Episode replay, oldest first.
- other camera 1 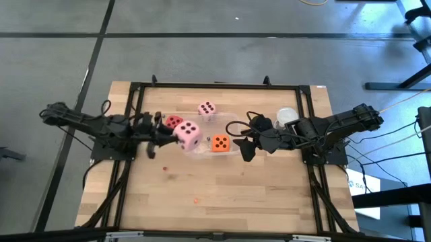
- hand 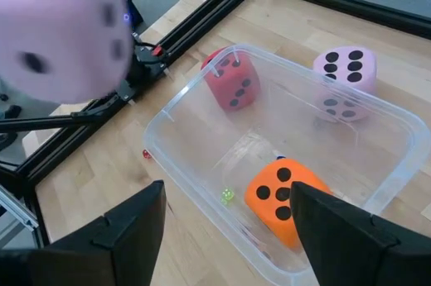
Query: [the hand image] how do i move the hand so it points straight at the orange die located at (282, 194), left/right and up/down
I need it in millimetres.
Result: right by 75, then down by 102
